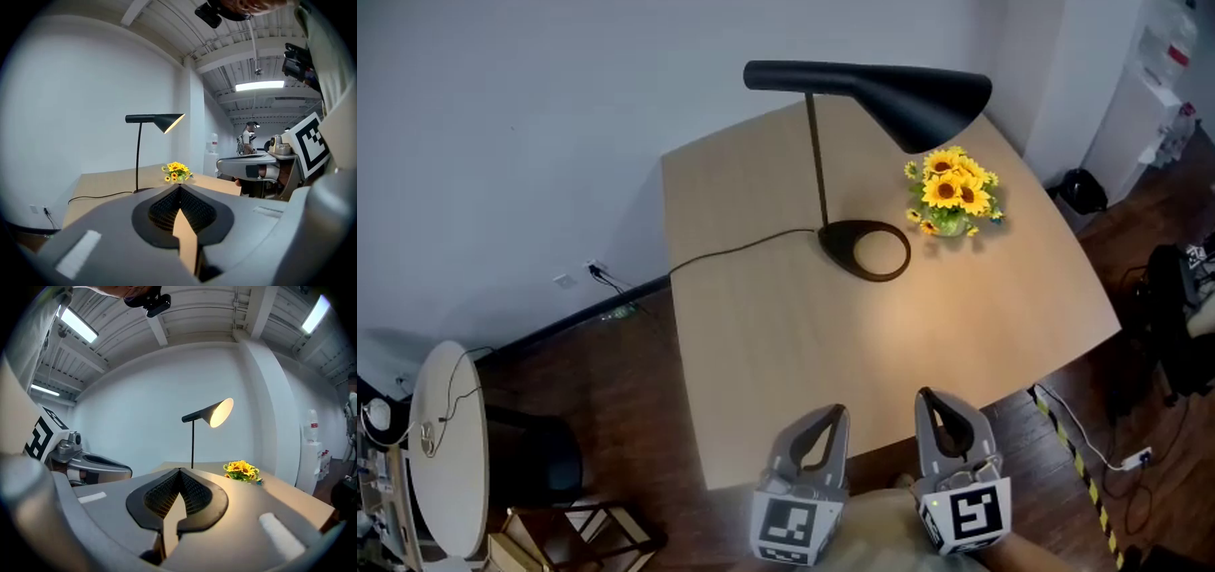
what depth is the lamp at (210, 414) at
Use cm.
roughly 32.4 centimetres
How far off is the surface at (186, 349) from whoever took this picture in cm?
roughly 114.4 centimetres
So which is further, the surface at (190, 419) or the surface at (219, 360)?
the surface at (219, 360)
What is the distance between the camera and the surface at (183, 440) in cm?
roughly 103.2 centimetres
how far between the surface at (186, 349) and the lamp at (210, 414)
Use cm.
roughly 153.3 centimetres
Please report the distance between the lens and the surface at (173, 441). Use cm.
roughly 105.7 centimetres
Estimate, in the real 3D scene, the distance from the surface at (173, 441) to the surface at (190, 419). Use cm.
roughly 63.7 centimetres
